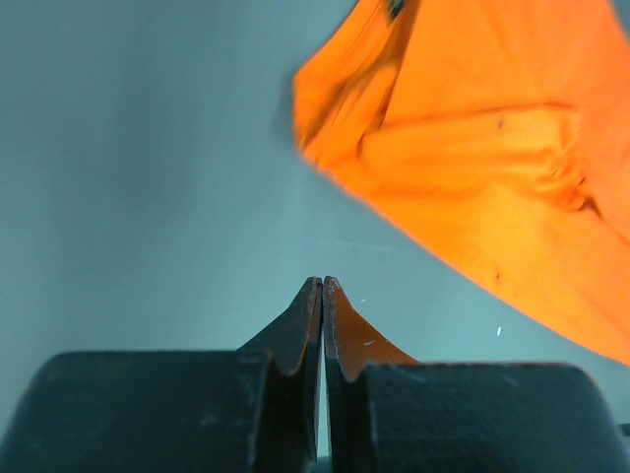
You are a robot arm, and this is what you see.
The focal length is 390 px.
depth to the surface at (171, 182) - 9 inches.
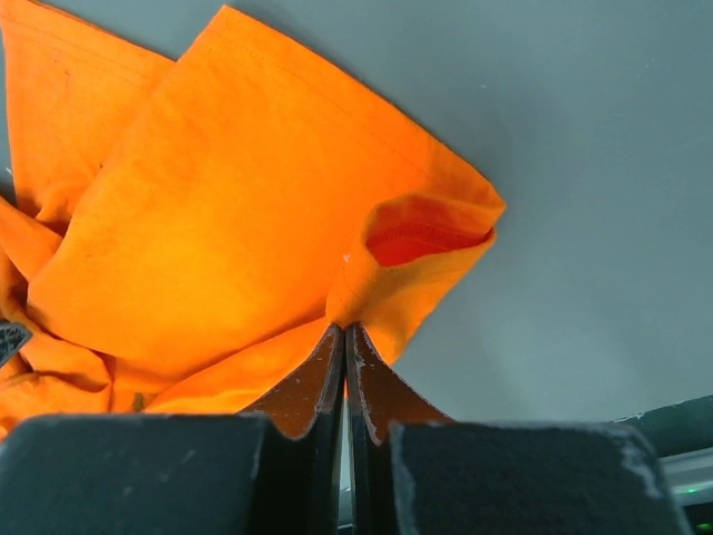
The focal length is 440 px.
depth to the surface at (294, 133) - 8 inches.
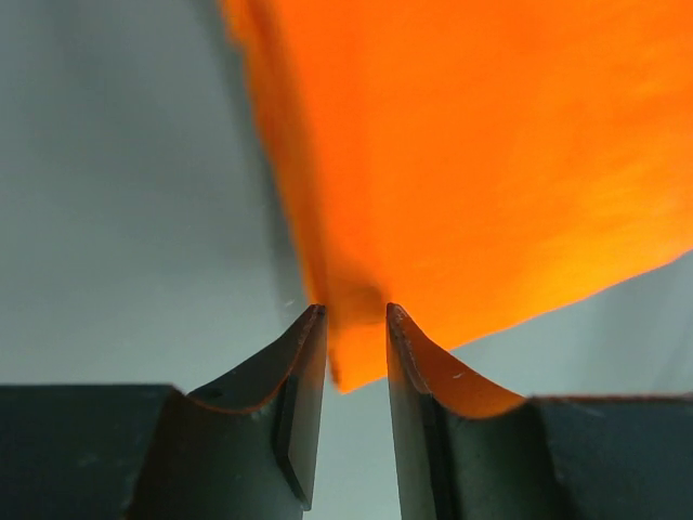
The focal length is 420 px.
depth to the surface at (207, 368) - 7 inches.
